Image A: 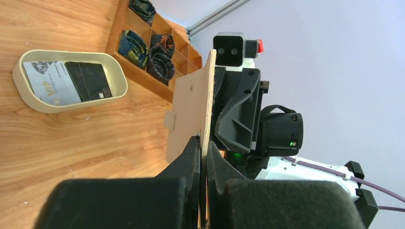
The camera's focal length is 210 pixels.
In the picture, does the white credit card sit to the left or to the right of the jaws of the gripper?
left
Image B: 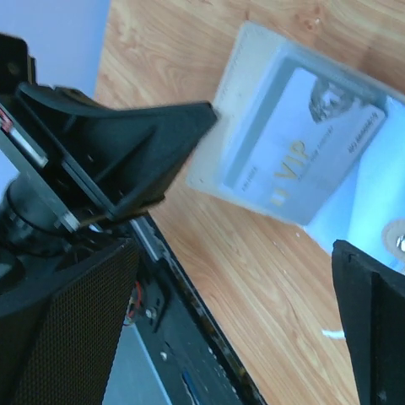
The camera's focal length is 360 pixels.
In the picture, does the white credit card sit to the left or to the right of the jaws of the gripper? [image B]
right
